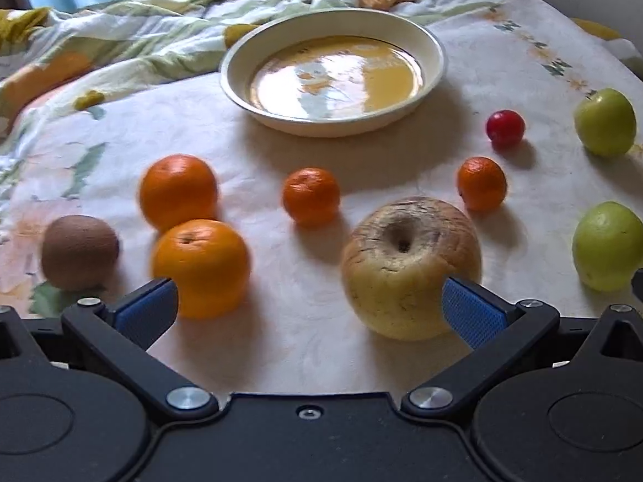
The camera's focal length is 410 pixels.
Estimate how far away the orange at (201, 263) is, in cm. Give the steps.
Actual size ≈ 5.3 cm
Edges: (177, 226), (231, 310)
Size in the image = √((231 − 177)² + (310 − 226)²) = 100 px
Depth = focal length × actual size ÷ size in the image = 410 × 5.3 ÷ 100 = 21.7 cm
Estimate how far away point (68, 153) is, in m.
0.35
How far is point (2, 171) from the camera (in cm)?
67.1
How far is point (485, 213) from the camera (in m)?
0.25
